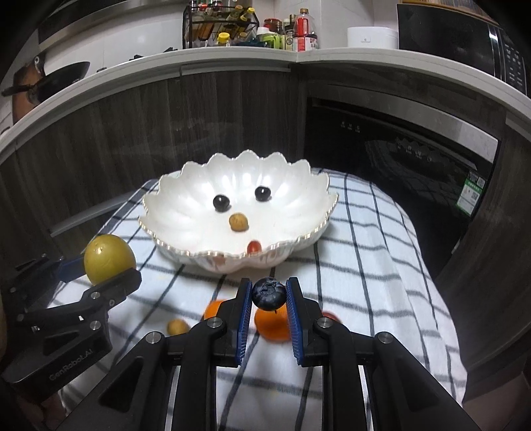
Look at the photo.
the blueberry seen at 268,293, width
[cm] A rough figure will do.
2 cm
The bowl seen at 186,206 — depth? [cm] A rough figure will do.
34 cm
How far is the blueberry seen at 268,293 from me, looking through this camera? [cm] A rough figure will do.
11 cm
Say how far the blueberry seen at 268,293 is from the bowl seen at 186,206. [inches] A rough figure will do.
11 in
